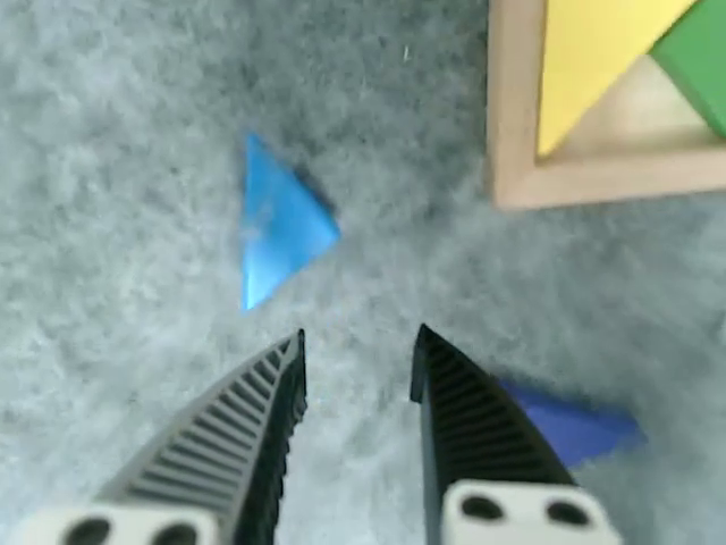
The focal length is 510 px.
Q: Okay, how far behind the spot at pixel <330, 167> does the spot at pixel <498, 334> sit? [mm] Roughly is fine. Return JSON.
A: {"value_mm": 24}
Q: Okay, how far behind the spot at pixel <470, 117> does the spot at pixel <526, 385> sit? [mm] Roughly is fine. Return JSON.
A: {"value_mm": 38}
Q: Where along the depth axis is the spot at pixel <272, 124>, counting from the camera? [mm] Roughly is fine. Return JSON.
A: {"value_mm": 122}
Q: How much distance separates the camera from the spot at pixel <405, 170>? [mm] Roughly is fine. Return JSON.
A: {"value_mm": 128}
